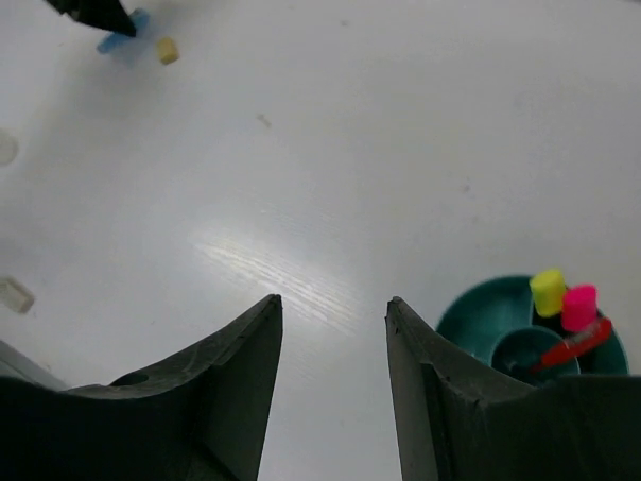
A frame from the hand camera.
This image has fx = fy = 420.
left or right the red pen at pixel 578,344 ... right
